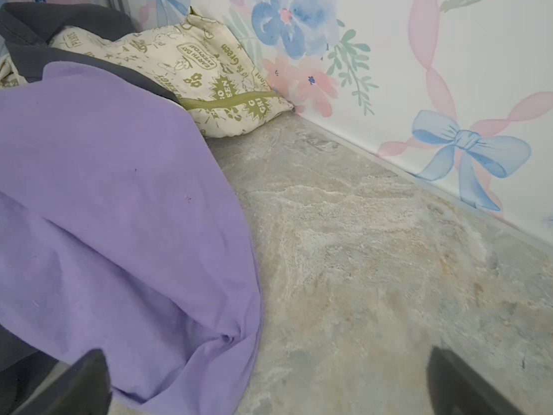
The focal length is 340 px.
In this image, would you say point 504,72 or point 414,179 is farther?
point 414,179

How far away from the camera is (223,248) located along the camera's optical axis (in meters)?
0.352

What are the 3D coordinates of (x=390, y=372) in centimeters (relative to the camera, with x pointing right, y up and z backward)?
(11.7, -15.7, -36.3)

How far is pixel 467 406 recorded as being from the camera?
8.1cm

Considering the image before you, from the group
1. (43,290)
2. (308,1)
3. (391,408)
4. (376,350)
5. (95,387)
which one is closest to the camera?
(95,387)

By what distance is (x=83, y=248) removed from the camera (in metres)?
0.283

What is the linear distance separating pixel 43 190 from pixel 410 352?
38.3cm

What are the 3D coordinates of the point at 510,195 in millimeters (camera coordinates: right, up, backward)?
(323, 18, -471)

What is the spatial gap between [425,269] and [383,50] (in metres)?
0.272

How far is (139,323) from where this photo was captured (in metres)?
0.300

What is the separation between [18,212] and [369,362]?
351mm

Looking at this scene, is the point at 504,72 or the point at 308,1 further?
the point at 308,1

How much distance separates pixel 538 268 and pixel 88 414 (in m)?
0.522

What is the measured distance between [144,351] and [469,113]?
0.450m

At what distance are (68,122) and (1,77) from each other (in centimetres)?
37.9

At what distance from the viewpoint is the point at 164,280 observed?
310mm

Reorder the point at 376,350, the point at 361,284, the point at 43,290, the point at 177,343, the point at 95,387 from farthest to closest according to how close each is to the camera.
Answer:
the point at 361,284, the point at 376,350, the point at 177,343, the point at 43,290, the point at 95,387

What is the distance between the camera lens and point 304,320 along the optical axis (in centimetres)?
38.4

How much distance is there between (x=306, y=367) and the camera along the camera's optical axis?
1.177 ft

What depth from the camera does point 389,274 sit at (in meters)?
0.421

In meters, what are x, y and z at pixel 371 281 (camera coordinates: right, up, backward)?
(0.113, -0.082, -0.414)

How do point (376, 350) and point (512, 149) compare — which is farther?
point (512, 149)

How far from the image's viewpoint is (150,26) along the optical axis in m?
0.662
